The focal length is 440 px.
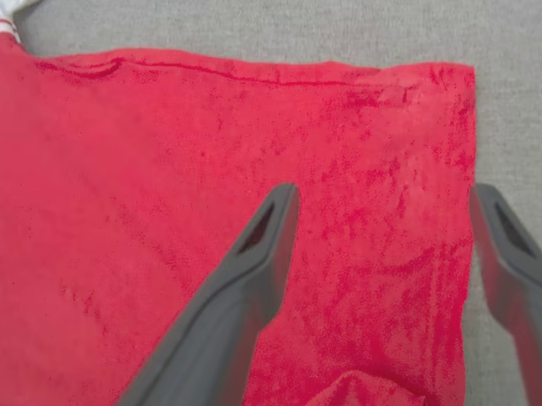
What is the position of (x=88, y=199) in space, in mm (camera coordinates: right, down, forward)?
(-90, -3, 246)

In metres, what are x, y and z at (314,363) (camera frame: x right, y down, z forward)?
(0.019, 0.067, 0.188)

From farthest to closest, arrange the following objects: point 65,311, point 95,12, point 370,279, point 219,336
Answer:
1. point 95,12
2. point 65,311
3. point 370,279
4. point 219,336

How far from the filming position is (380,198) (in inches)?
8.00

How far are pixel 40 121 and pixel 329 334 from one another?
201 millimetres

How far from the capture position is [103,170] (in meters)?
0.249

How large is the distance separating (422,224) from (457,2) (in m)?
0.145

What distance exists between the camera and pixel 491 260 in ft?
0.265

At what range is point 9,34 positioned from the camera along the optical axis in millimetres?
292

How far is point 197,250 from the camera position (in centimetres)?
21.8

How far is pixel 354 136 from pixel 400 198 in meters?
0.041

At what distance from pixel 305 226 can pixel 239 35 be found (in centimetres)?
13.0

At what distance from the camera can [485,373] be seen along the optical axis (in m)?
0.173

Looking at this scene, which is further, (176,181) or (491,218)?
(176,181)

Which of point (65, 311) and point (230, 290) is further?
point (65, 311)

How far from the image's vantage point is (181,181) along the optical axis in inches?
9.20

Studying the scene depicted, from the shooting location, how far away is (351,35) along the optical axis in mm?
245

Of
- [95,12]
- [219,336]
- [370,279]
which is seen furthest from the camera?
[95,12]

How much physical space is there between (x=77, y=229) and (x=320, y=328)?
0.431ft

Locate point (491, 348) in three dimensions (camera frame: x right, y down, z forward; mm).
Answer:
(93, 63, 174)

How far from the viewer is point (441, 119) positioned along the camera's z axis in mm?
207

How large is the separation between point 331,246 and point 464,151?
0.080 metres
